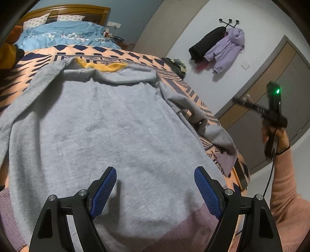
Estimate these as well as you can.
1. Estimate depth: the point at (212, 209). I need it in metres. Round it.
0.07 metres
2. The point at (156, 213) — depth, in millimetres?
127 millimetres
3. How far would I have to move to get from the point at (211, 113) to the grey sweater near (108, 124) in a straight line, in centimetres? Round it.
43 centimetres
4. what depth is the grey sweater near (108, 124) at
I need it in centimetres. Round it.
17 centimetres
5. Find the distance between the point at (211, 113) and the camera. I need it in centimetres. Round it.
46 centimetres
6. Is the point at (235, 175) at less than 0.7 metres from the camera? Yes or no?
yes
